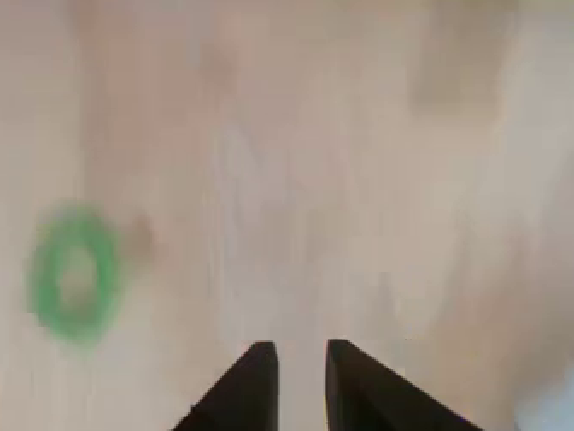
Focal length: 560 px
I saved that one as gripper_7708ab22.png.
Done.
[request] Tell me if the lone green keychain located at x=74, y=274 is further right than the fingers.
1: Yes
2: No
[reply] 2
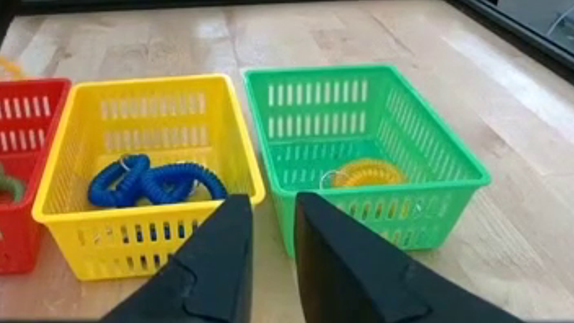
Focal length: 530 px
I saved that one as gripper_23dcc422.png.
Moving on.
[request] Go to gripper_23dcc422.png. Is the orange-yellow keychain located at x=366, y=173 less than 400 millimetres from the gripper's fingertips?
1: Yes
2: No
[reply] 1
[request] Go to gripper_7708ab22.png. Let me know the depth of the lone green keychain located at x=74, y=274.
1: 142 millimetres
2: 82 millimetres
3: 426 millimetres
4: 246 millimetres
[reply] 4
